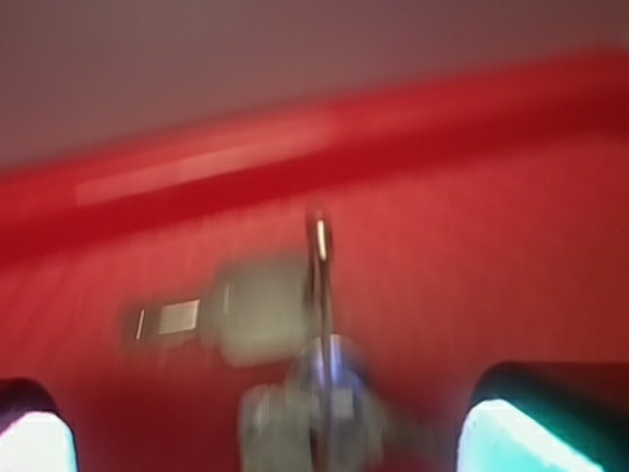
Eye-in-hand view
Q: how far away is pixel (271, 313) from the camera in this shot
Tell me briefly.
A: Depth: 127 mm.
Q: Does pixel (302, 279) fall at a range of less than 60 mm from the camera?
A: no
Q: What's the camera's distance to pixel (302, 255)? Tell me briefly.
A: About 131 mm from the camera.
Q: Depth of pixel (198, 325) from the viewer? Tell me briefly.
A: Looks like 123 mm.
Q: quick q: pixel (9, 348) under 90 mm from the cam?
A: no
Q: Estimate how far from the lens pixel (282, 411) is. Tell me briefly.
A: Somewhere near 122 mm.
